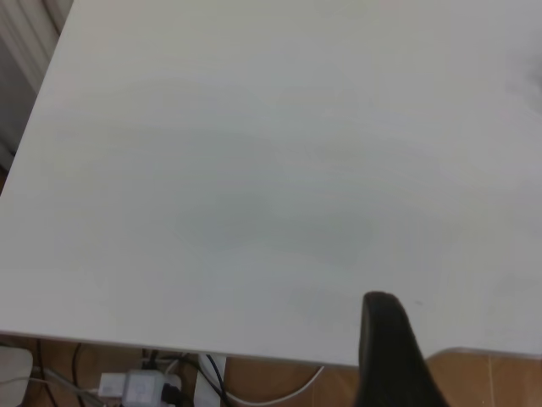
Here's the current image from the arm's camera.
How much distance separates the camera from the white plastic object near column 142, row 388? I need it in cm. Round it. 111 centimeters
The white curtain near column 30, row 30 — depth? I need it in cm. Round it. 75 centimeters
